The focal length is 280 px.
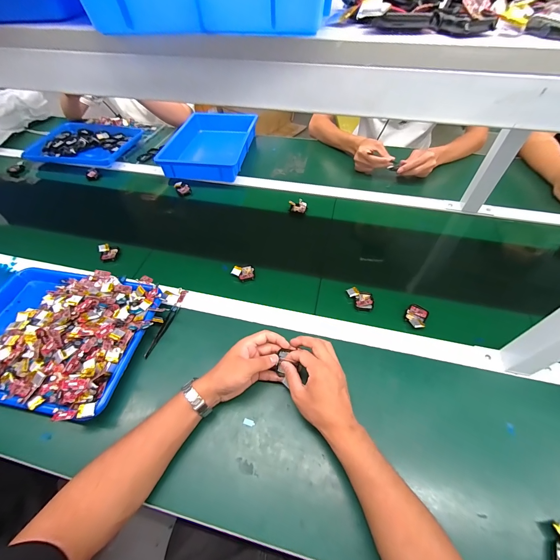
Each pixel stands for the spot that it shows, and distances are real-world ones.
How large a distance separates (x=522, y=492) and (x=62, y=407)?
657 mm

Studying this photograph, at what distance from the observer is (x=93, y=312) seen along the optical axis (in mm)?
490

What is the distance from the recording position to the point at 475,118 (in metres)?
0.24

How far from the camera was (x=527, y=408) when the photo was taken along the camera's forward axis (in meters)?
0.42

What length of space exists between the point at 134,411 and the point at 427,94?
1.815 ft

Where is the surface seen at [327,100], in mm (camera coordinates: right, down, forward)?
(45, -167, 257)

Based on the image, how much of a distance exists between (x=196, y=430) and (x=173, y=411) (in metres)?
0.06

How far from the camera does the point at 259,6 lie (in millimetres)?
211

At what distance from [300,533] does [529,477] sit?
31.9cm

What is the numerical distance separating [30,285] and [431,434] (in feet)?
2.63

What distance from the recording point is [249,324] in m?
0.54

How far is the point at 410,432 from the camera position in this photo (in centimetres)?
41.5

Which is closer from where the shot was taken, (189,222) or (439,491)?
(439,491)

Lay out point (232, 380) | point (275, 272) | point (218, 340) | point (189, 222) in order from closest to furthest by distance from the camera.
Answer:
point (232, 380) → point (218, 340) → point (275, 272) → point (189, 222)

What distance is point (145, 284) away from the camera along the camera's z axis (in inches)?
21.41

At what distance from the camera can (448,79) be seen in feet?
0.73

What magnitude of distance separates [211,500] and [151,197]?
109.3 centimetres

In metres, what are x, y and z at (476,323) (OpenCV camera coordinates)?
(0.356, 0.078, 0.500)

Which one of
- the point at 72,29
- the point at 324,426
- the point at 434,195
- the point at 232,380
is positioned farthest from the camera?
the point at 434,195

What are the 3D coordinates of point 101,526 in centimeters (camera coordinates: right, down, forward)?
(-20.4, 28.2, 31.7)

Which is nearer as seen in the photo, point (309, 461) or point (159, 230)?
point (309, 461)

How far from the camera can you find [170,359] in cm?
49.7

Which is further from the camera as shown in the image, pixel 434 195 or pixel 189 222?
pixel 189 222
